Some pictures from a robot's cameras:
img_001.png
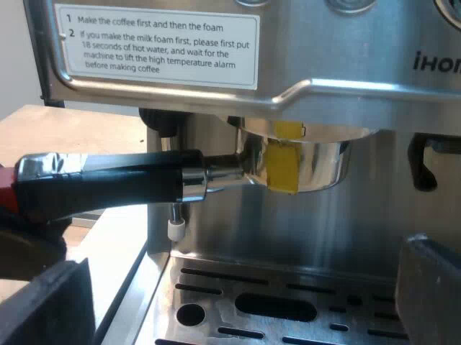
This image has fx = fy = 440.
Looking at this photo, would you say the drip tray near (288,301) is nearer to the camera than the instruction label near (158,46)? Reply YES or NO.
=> NO
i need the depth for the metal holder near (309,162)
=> approx. 0.217 meters
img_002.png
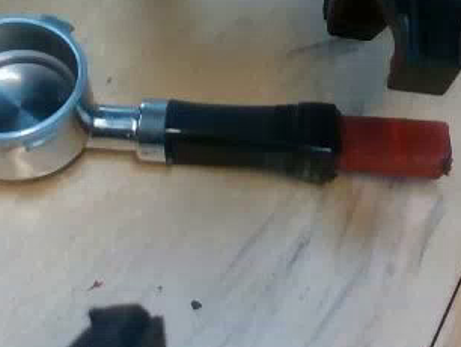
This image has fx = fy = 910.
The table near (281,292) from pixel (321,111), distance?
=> approx. 0.076 meters
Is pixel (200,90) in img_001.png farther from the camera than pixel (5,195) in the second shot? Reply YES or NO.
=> NO
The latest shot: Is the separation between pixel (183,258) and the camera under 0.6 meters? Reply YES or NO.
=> YES
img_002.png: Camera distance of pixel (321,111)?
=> approx. 0.374 meters
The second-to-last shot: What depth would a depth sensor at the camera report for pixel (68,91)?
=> approx. 0.168 meters
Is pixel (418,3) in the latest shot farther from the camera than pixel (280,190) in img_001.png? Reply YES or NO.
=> YES
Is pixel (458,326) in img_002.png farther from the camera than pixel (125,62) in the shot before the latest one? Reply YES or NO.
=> YES
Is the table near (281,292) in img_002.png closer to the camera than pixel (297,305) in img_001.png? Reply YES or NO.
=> NO
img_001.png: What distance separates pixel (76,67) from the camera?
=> approx. 0.162 meters
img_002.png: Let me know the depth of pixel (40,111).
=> approx. 0.378 meters
